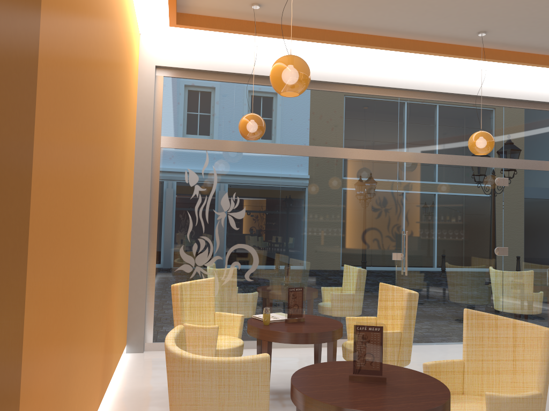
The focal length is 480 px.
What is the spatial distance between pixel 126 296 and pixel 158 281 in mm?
469

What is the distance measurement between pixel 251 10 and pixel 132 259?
10.6ft

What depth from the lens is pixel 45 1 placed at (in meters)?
1.89

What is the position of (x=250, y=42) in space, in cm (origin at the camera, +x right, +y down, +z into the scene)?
(-31, -206, 601)

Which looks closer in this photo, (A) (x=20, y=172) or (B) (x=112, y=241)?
(A) (x=20, y=172)

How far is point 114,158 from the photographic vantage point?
158 inches

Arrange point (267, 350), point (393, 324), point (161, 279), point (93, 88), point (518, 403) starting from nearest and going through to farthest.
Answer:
point (518, 403) → point (93, 88) → point (267, 350) → point (393, 324) → point (161, 279)

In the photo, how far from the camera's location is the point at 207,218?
236 inches

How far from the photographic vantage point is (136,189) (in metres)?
5.75

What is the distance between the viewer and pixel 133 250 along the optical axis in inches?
225

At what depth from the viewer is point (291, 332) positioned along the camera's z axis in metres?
3.94

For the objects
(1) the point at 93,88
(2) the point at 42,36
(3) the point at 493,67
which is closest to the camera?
(2) the point at 42,36

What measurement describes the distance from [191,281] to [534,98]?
18.4ft

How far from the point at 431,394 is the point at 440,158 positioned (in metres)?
4.70

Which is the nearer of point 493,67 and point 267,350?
point 267,350

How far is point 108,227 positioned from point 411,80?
4.61m

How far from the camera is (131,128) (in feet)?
17.4

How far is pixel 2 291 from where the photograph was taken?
1.54 m

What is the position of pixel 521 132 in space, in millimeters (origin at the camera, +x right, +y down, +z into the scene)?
(3613, -1061, 6943)

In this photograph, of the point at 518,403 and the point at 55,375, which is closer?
the point at 55,375

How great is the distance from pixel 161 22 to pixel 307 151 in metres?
2.37

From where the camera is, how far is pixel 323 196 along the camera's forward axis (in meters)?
6.30

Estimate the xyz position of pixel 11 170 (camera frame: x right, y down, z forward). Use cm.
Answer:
(-87, -11, 158)
